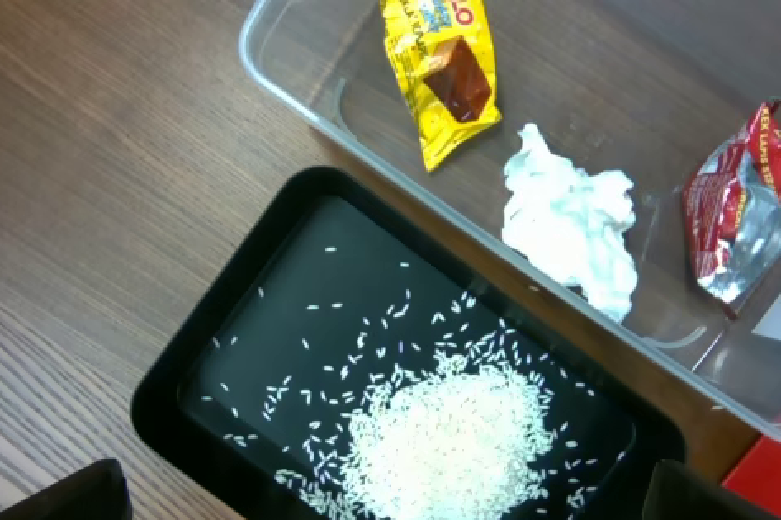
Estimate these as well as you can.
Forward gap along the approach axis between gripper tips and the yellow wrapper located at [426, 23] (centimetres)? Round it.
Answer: Something like 23cm.
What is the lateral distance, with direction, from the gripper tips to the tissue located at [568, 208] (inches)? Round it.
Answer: Maybe 4in to the right.
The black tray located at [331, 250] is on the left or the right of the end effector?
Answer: Left, I think.
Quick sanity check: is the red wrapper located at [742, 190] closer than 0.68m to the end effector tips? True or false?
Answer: true
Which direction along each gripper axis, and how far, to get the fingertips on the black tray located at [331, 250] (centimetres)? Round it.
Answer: The gripper should go 4cm to the left, 5cm down and 24cm forward.
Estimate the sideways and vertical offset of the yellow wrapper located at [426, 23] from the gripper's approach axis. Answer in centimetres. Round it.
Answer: It's 2cm to the right and 8cm up.
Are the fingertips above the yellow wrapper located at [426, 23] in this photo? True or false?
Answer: False.
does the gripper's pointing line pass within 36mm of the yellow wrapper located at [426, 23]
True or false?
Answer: false
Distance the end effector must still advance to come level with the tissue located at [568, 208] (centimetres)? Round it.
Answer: That'd be 22cm.
